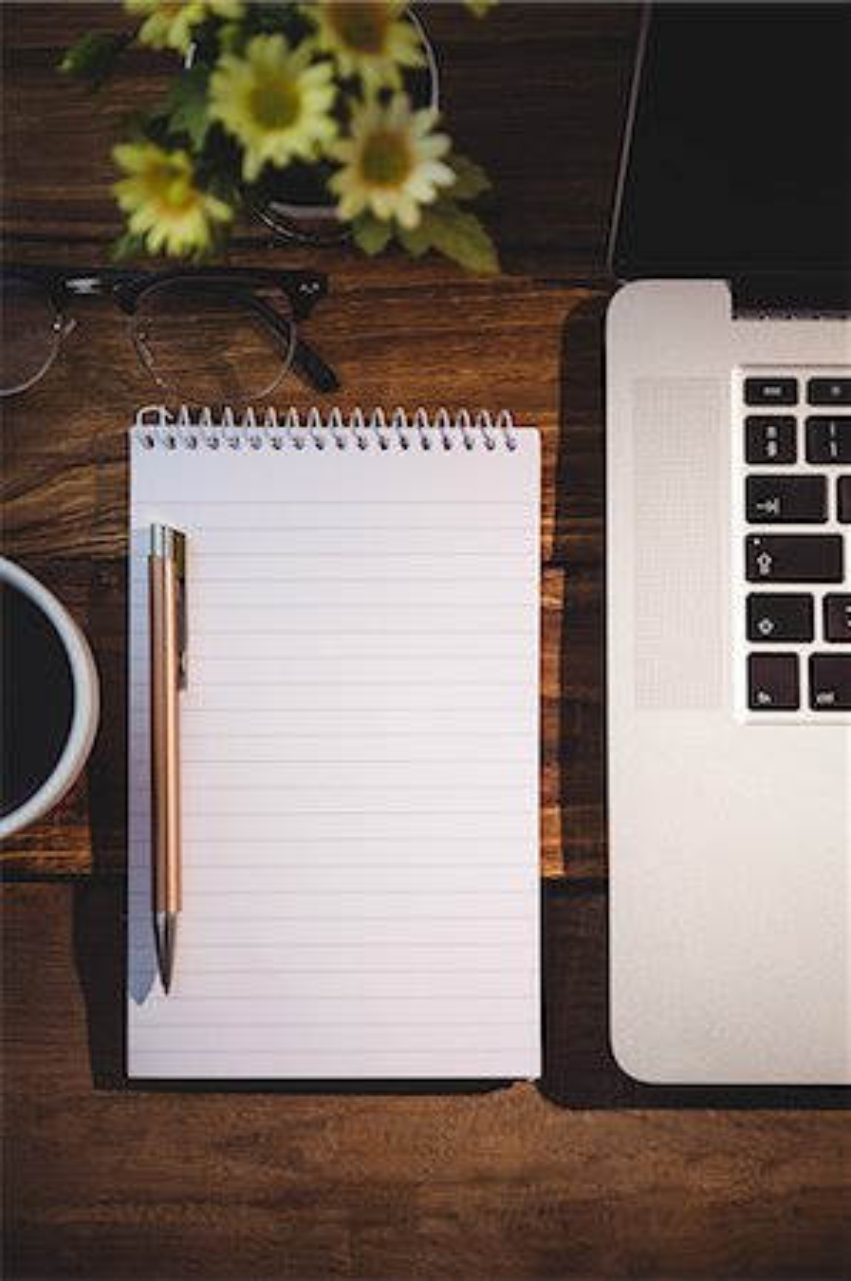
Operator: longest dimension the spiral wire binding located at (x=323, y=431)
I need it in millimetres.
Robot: about 119 millimetres
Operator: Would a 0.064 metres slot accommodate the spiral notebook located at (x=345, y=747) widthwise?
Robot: no
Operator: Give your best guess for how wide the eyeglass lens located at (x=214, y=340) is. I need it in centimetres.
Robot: about 5.2 centimetres
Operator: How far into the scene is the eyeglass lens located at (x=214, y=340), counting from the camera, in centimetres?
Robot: about 78.3 centimetres
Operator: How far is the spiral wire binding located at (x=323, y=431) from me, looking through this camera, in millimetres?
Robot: about 771 millimetres
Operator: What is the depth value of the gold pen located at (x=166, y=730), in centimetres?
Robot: about 75.3 centimetres
